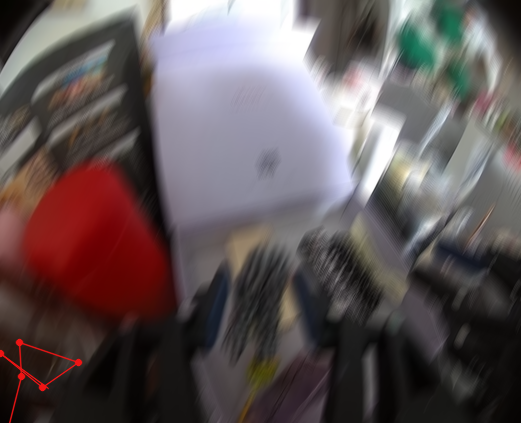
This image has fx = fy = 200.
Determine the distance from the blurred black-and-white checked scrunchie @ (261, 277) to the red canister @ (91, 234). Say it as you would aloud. Four inches.
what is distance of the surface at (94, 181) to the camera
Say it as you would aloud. Four inches.
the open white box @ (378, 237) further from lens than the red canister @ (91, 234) Yes.
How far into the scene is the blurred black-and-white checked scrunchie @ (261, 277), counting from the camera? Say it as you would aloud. Four inches.
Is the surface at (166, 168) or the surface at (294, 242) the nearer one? The surface at (166, 168).
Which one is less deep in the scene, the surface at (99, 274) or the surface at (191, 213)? The surface at (99, 274).
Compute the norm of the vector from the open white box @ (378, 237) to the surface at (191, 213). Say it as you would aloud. Eight inches.
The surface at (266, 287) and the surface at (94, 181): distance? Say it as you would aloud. Five inches.
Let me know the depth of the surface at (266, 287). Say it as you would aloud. Five inches.
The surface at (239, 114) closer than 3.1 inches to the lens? No.
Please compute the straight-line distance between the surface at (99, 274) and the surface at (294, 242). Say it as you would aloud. Eight inches.
